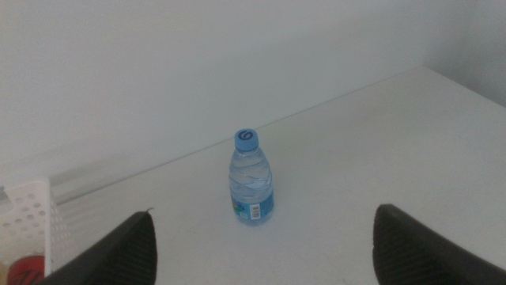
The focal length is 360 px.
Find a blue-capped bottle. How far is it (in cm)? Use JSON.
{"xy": [250, 176], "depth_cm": 49.2}
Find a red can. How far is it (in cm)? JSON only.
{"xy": [27, 268], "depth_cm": 51.0}
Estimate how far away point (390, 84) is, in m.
0.834
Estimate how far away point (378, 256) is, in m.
0.114
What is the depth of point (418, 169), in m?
0.626
